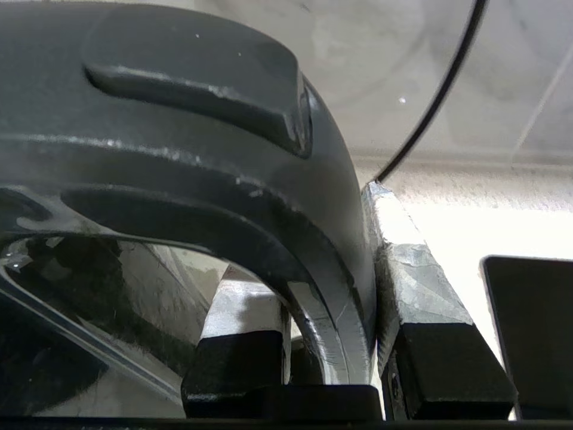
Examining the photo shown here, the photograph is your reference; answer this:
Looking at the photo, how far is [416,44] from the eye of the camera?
240 mm

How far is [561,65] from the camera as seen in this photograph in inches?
9.52

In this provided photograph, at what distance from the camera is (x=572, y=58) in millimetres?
238

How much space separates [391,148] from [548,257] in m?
0.160

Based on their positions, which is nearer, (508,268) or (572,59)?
(572,59)

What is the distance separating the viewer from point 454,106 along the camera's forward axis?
0.268 meters

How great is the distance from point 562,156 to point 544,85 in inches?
2.77

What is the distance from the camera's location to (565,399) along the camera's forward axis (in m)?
0.242

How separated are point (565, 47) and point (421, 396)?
261 mm

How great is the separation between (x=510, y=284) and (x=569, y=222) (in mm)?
82

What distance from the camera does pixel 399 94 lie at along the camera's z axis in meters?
0.265

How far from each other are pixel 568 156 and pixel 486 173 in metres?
0.058

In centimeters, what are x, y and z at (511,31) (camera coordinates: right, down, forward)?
(13.5, -11.0, 23.0)

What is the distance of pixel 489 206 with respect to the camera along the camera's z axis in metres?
0.322

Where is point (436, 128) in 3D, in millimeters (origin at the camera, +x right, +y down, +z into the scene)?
(110, -64, 283)

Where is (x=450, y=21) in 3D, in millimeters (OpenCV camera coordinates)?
(97, -115, 228)

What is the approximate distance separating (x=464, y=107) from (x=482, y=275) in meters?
0.133

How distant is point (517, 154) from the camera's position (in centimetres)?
29.3

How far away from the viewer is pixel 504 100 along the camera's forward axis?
0.262 metres

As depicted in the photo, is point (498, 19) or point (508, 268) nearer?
point (498, 19)
